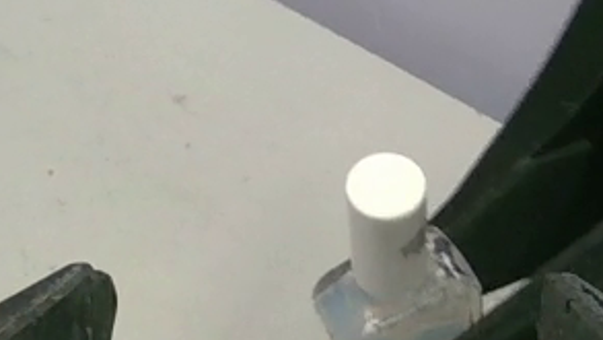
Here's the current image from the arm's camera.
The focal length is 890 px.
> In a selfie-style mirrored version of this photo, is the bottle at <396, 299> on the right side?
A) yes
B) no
B
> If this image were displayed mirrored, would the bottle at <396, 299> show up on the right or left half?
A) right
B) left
B
